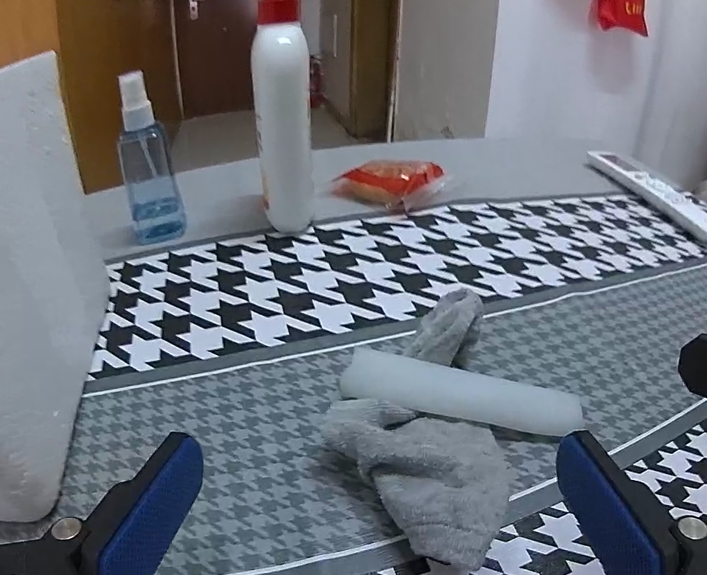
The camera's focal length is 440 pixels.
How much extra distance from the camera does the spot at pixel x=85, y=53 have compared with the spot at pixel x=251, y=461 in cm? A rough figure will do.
94 cm

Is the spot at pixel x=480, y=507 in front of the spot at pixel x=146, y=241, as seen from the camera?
yes

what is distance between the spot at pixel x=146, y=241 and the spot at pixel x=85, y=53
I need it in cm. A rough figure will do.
132 cm

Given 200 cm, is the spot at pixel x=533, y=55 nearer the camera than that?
yes

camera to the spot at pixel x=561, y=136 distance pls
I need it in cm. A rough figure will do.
137 cm

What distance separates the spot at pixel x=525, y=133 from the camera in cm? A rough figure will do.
134 cm

